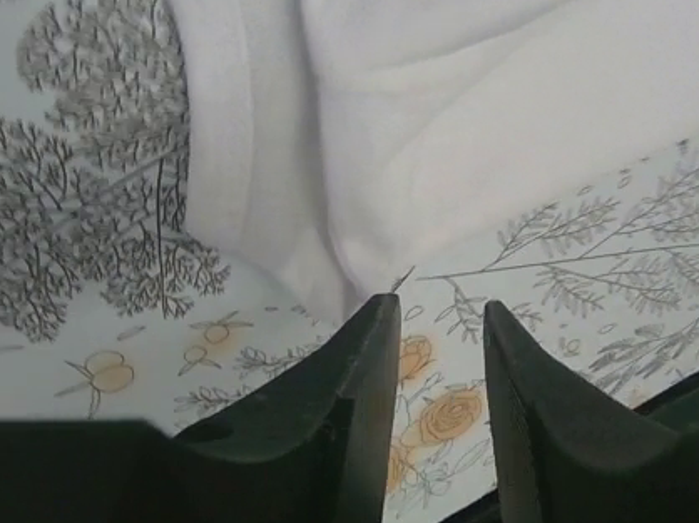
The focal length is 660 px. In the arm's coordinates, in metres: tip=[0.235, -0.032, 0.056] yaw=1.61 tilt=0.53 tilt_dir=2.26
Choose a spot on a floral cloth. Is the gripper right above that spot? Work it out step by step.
Floral cloth: at (74, 308)
Going straight down, the gripper lands at: (367, 213)
Error right in the picture ≈ -0.079 m
Error up in the picture ≈ -0.013 m
Picture right, in the arm's axes = (cos(yaw), sin(yaw)) = (cos(1.61), sin(1.61)) = (-0.039, 0.999)
Picture up, in the arm's axes = (-sin(yaw), cos(yaw)) = (-0.999, -0.039)
Move = error right × picture right + error up × picture up = -0.079 × (-0.039, 0.999) + (-0.013) × (-0.999, -0.039) = (0.016, -0.078) m
Target = tip + move = (0.235, -0.032) + (0.016, -0.078) = (0.251, -0.110) m
Length of the move = √(0.016² + (-0.078)²) = 0.080 m
Lined up (within 0.02 m)? 0.080 ≥ 0.02, so no
